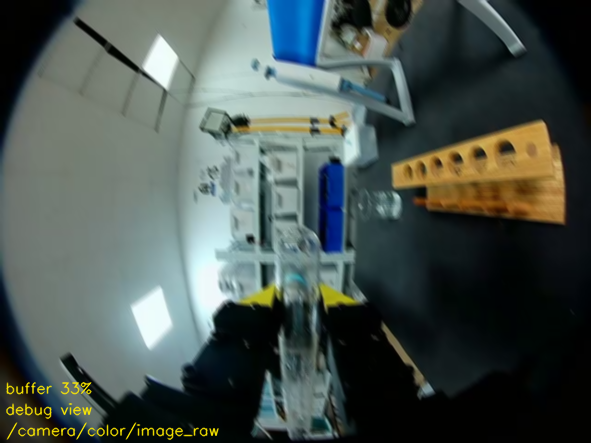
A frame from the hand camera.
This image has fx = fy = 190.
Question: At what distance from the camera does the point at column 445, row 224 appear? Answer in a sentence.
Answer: In camera coordinates, the point at column 445, row 224 has a depth of 24 centimeters.

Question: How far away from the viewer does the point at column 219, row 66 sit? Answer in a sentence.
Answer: Measured from the camera, the point at column 219, row 66 is 220 centimeters away.

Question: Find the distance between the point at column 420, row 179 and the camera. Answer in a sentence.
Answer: Along the camera's viewing axis, the point at column 420, row 179 is 20 centimeters out.

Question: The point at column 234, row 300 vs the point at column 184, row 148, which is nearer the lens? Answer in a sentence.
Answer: Of the point at column 234, row 300 and the point at column 184, row 148, the lower depth value goes to the point at column 234, row 300.

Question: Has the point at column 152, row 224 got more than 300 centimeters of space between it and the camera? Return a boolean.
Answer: False

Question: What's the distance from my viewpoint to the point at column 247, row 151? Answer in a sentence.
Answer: The photo places the point at column 247, row 151 at a depth of 179 centimeters.

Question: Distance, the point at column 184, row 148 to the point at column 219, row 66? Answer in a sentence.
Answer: The distance from the point at column 184, row 148 to the point at column 219, row 66 is 144 centimeters.

